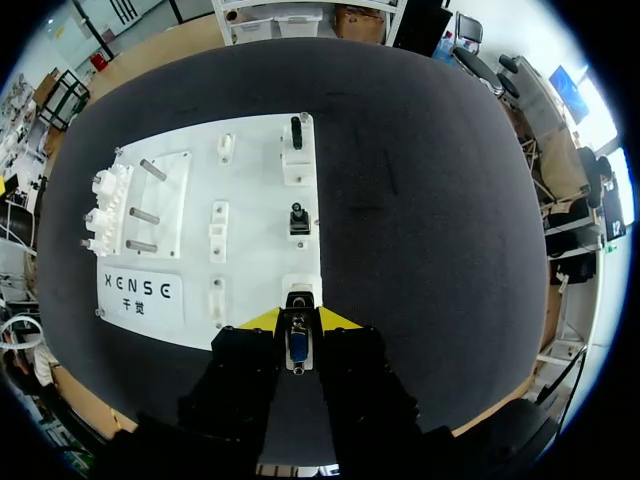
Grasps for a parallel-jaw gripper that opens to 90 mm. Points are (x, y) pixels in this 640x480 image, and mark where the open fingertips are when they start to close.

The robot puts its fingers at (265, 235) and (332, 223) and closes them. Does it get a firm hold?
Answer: Yes

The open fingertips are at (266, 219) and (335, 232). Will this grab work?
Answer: Yes

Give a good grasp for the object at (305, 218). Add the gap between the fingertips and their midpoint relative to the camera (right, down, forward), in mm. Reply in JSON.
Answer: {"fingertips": [[279, 223], [322, 225]], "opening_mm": 38, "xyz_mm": [-7, -8, 188]}

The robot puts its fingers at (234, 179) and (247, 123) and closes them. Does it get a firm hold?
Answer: No

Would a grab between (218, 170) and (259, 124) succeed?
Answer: No

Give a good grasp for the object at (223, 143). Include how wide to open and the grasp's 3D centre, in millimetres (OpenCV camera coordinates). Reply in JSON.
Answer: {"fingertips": [[212, 148], [242, 149]], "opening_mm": 36, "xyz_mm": [-87, -91, 202]}

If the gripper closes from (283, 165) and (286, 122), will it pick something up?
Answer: Yes

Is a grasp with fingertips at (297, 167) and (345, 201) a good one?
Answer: No

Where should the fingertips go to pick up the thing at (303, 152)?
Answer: [[271, 130], [323, 157]]

